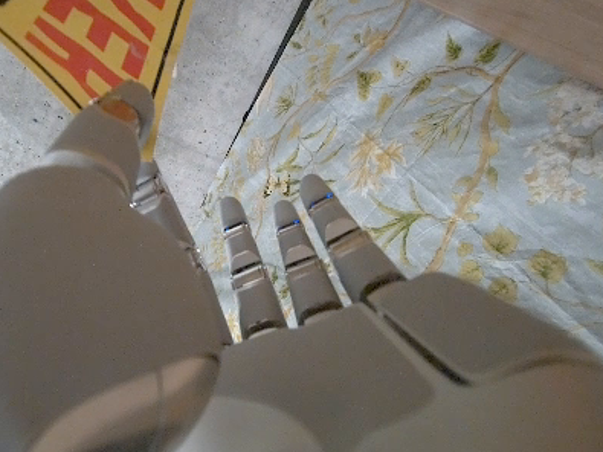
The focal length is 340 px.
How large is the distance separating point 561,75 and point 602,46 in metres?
0.10

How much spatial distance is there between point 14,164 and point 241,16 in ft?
2.14

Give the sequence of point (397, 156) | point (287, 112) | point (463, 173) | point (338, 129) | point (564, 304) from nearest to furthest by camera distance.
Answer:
point (564, 304), point (463, 173), point (397, 156), point (338, 129), point (287, 112)

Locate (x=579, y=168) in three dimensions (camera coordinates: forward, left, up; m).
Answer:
(0.429, -0.273, 0.051)

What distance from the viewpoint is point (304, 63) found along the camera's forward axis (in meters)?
0.76

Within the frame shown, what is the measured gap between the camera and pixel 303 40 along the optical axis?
0.77 m

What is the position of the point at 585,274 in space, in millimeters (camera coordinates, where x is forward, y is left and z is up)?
(406, -268, -46)

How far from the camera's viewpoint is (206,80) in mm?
874

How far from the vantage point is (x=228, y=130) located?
100.6cm

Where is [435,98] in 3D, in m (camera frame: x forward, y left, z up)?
(0.555, -0.181, 0.165)

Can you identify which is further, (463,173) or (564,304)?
(463,173)

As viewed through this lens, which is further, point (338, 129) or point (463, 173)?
point (338, 129)

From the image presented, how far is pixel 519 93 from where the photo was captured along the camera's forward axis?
0.49 m

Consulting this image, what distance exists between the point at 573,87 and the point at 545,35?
70mm

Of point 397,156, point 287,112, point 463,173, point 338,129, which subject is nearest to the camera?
point 463,173

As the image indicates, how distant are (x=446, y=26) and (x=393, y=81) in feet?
0.29

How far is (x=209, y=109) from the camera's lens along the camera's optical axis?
92.8cm

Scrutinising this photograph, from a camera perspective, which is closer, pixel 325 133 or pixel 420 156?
pixel 420 156

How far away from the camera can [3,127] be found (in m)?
0.67

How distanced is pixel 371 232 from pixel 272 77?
450 mm

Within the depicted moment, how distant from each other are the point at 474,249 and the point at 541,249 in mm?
61

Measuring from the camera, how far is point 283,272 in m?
0.68

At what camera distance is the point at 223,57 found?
2.824 feet
